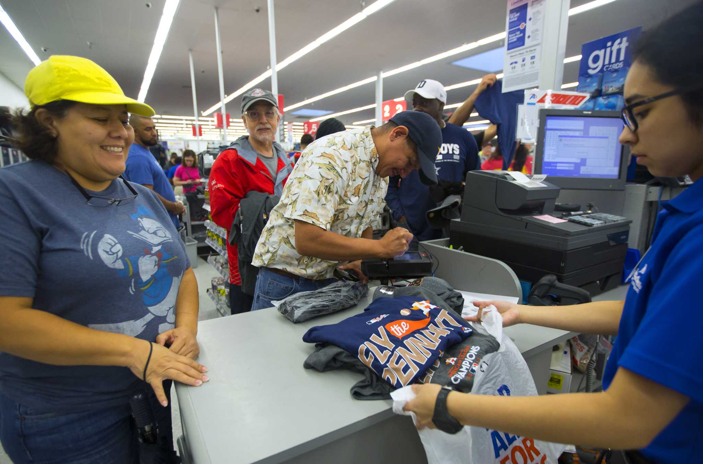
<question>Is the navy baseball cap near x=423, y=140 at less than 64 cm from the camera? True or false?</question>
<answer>false</answer>
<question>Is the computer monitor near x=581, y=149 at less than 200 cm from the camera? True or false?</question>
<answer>true</answer>
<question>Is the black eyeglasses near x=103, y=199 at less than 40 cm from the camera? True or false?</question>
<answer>false</answer>
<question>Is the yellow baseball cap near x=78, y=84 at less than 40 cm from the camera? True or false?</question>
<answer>false</answer>
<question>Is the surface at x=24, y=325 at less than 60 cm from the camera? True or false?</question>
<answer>false</answer>
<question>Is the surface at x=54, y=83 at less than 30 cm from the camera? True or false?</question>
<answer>false</answer>
